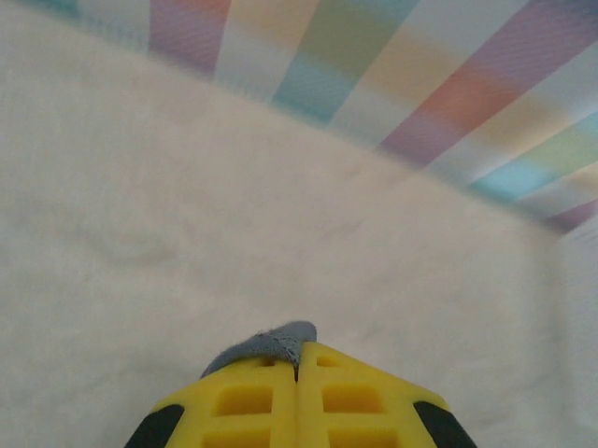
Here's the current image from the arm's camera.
**Work out how far pixel 392,261 is from the camera's viewpoint.**
Close to 19.2 in.

**How far would I have to move to get from pixel 309,407 to pixel 287,135 in a straight line?**
About 18.1 in.

**From where this photo was taken, how far away is pixel 226,102?**
Around 18.9 in.

**Given pixel 166,200 and pixel 239,87, return the one farther from the camera.**
The more distant is pixel 239,87.

**Estimate how far from the lens pixel 351,231 is.**
Close to 18.9 in.

**Is pixel 309,407 more distant from the camera than 5 in?**
No.

**i need the depth for pixel 287,135**
It's 19.5 in away.

**how far pixel 239,87 from pixel 226,102**
Straight line: 1.6 in.

